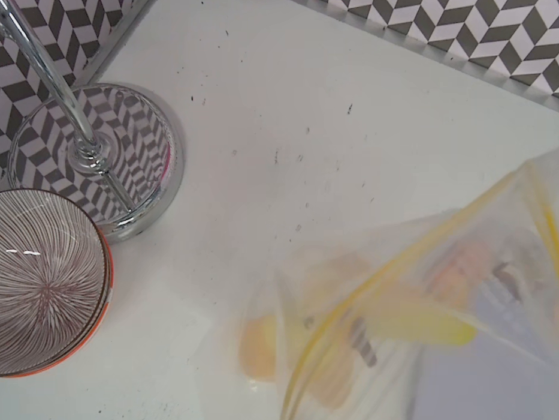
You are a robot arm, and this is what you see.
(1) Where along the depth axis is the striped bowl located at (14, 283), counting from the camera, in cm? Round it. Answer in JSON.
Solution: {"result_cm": 29}
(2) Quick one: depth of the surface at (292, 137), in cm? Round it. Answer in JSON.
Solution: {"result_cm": 41}
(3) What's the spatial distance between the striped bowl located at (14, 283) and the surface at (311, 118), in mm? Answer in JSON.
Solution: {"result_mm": 302}
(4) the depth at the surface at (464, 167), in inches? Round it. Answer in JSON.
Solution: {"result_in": 17}
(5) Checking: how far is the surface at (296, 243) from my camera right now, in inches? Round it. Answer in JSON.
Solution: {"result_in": 15}
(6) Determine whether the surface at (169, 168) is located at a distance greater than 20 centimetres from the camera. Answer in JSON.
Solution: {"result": true}
